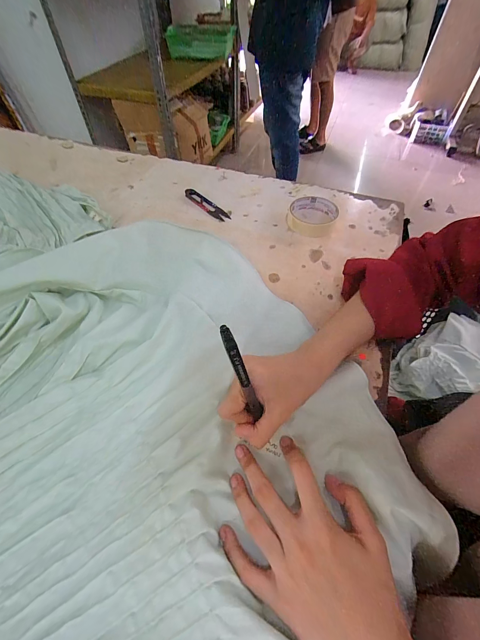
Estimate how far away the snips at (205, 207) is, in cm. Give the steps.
Opposite edges: (185, 189), (229, 219)
Actual span ≈ 9.8 cm
Span in pixels = sqrt((229 - 185)^2 + (219 - 189)^2) = 53 px
Focal length ≈ 280 px
Distance = focal length * actual span / span in pixels = 280 * 9.8 / 53 = 51.8 cm
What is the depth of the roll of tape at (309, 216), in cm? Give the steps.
Opposite edges: (287, 216), (338, 216)
Actual span ≈ 8.9 cm
Span in pixels = 338 - 287 = 51 px
Distance = focal length * actual span / span in pixels = 280 * 8.9 / 51 = 48.9 cm
